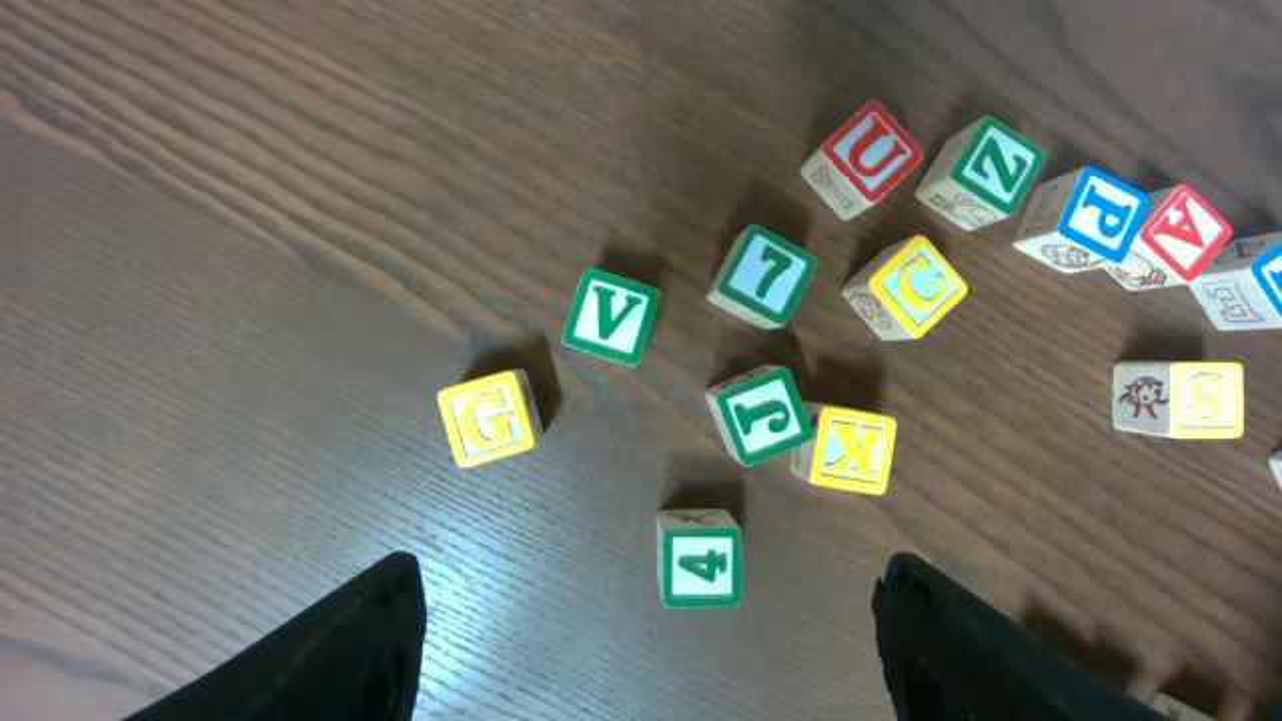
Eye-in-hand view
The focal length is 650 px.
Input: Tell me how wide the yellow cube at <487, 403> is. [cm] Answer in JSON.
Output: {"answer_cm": 3.3}
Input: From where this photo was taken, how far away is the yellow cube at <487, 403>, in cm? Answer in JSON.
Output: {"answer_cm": 24.1}
